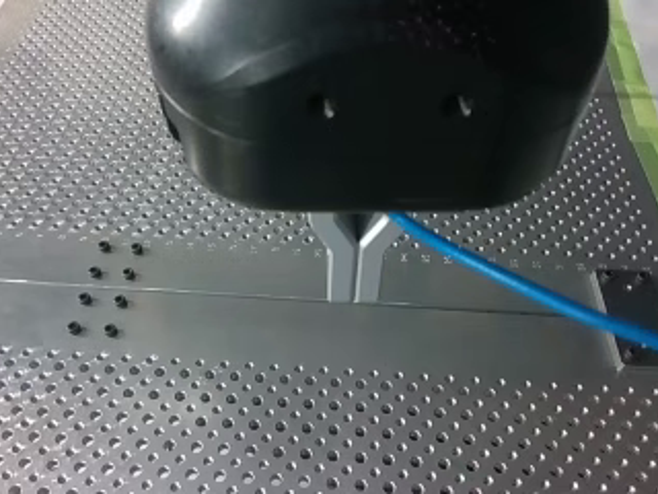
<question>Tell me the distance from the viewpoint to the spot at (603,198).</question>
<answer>Estimated at 0.640 m.</answer>
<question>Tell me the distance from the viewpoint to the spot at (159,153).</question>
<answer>Estimated at 0.660 m.</answer>
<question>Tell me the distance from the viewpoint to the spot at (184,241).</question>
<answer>Estimated at 0.580 m.</answer>
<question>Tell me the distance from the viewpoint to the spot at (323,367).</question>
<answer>Estimated at 0.499 m.</answer>
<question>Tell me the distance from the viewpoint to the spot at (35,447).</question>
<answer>Estimated at 0.444 m.</answer>
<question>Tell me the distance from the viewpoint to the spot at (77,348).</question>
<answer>Estimated at 0.500 m.</answer>
